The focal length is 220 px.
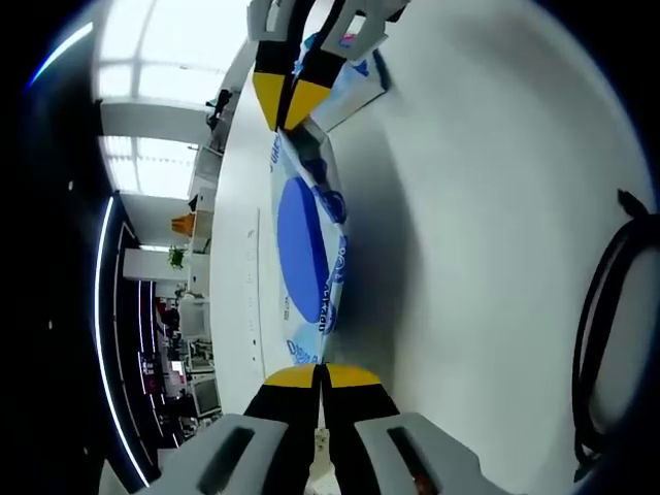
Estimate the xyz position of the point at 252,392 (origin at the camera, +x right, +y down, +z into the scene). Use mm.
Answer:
(-155, 271, 378)

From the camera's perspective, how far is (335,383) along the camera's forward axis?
0.272 ft

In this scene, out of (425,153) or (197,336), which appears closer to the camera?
(425,153)

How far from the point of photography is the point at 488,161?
0.308ft

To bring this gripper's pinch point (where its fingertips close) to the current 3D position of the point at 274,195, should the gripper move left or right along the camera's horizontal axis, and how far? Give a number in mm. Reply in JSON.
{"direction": "left", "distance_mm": 42}

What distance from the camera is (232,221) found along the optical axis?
0.545 meters

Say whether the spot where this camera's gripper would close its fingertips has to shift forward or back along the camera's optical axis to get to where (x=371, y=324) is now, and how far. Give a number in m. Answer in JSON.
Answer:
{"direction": "forward", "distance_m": 0.036}

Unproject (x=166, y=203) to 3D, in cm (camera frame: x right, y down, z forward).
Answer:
(-357.3, -130.0, 379.3)

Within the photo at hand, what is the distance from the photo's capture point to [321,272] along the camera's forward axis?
0.137 meters

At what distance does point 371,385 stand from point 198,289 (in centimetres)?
317.4

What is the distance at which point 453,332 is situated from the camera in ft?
0.360

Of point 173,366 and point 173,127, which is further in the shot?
point 173,366

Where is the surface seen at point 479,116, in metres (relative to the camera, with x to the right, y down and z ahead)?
(0.101, -0.096, 0.093)

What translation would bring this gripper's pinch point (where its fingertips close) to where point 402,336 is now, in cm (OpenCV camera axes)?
(5.5, 0.1, 1.4)

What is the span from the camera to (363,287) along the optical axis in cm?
17.1

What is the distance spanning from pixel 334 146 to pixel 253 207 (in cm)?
24.5

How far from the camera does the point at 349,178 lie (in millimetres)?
192

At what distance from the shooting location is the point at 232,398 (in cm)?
54.0

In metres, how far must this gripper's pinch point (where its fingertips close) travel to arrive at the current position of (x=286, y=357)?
0.166

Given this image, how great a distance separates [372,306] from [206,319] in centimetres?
276.5

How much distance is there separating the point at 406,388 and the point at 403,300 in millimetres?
64

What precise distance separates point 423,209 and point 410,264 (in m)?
0.038

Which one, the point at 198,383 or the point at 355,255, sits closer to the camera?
the point at 355,255

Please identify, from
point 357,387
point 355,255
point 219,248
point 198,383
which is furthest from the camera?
point 198,383

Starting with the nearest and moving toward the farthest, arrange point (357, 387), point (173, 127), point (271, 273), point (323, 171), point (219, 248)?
point (357, 387)
point (323, 171)
point (271, 273)
point (219, 248)
point (173, 127)

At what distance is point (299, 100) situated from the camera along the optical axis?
111 mm

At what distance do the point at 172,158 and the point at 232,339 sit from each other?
3859 millimetres
